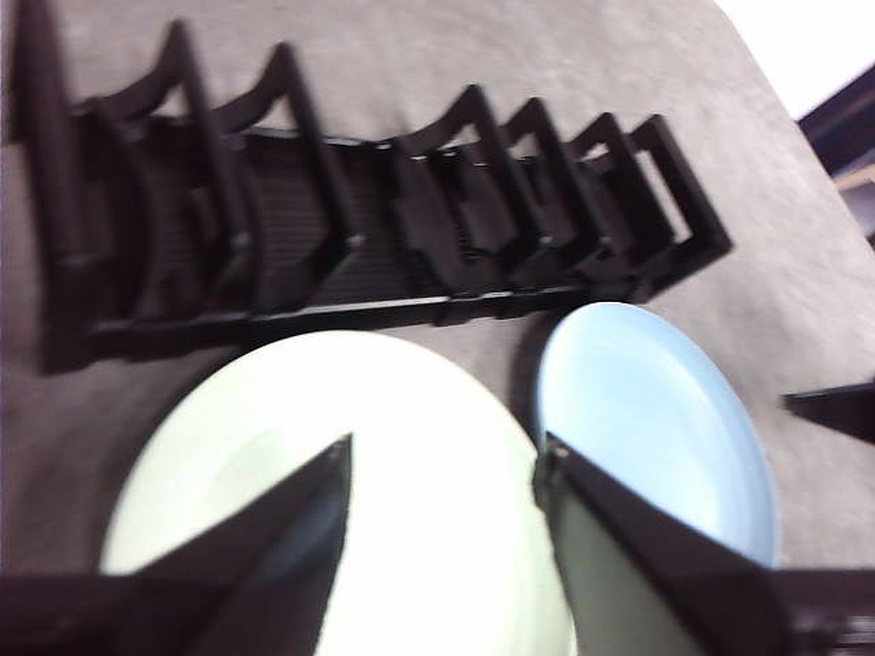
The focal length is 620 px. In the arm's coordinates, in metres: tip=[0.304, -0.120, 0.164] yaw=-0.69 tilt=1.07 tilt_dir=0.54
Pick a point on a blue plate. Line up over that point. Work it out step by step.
Blue plate: at (633, 395)
Spot straight below the gripper: (234, 616)
Error right in the picture ≈ 0.238 m
Error up in the picture ≈ 0.160 m
Picture right, in the arm's axes = (cos(yaw), sin(yaw)) = (cos(-0.69), sin(-0.69)) = (0.771, -0.637)
Picture up, in the arm's axes = (-sin(yaw), cos(yaw)) = (0.637, 0.771)
Move = error right * picture right + error up * picture up = 0.238 * (0.771, -0.637) + 0.160 * (0.637, 0.771) = (0.285, -0.028) m
Goal = tip + move = (0.304, -0.120) + (0.285, -0.028) = (0.589, -0.148) m
Distance to move = sqrt(0.285^2 + (-0.028)^2) = 0.286 m
Lined up before moving (within 0.02 m)? 0.286 >= 0.02, so no
